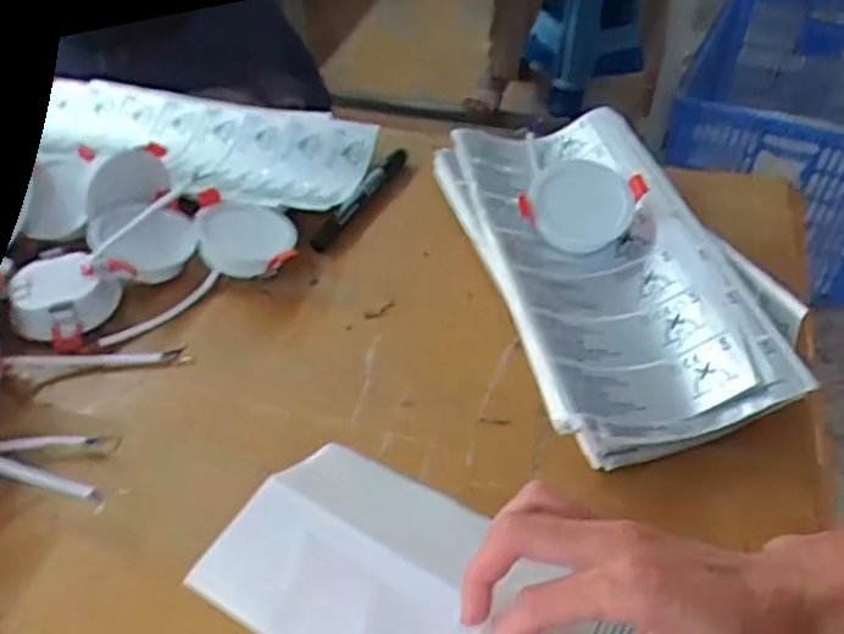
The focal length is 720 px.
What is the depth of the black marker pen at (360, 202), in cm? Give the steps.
Opposite edges: (405, 149), (312, 249)
Physical span across the view ≈ 11.2 cm
Span in pixels = √((405 − 312)² + (249 − 149)²) = 137 px
Depth = focal length × physical span ÷ span in pixels = 720 × 11.2 ÷ 137 = 58.9 cm
